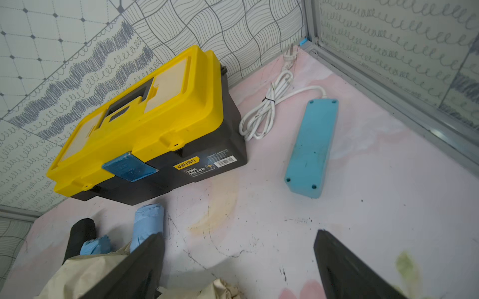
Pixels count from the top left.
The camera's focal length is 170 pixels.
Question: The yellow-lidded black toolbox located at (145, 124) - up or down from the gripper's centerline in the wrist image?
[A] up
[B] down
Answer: [A]

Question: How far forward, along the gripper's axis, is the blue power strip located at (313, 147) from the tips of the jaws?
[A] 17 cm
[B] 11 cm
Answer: [A]

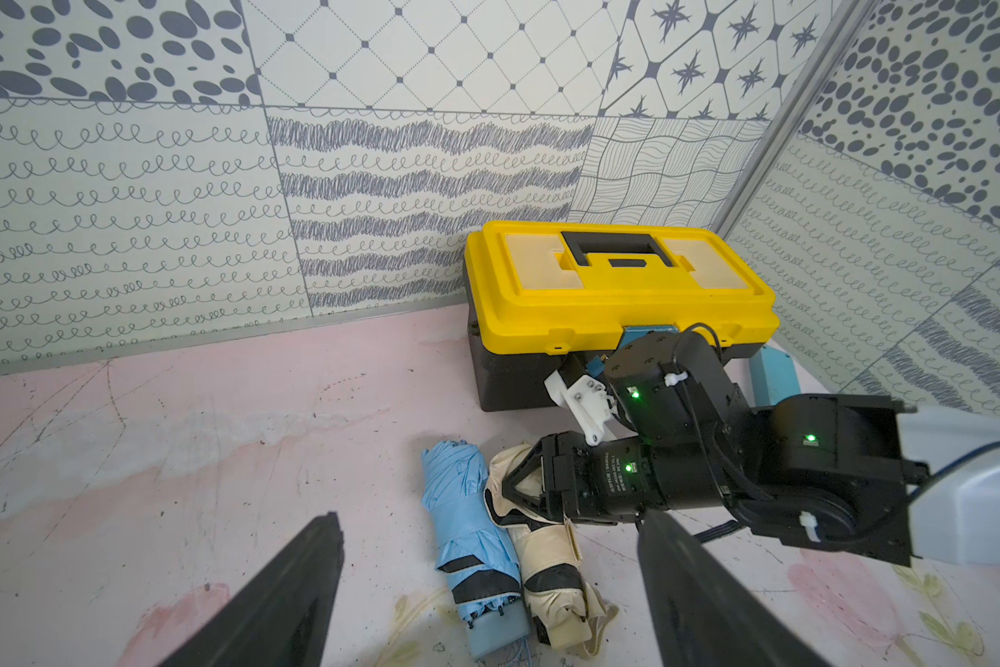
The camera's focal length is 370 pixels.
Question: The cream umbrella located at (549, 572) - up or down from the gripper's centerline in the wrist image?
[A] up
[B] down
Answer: [B]

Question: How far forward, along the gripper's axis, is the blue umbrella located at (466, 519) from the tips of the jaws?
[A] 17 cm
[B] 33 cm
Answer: [A]

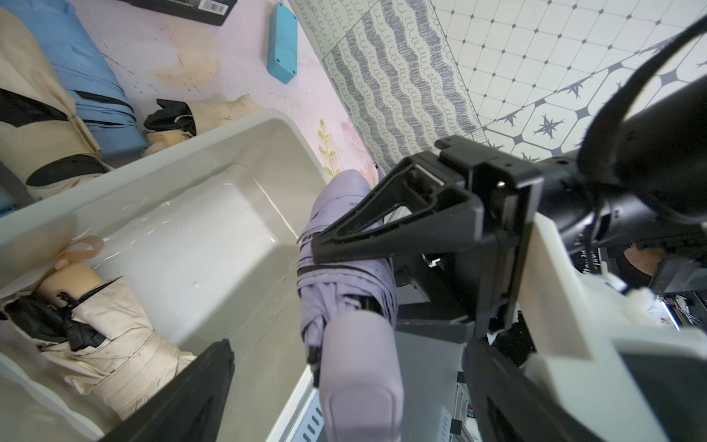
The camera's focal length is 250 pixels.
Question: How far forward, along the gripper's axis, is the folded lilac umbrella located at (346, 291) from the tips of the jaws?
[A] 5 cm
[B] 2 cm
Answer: [B]

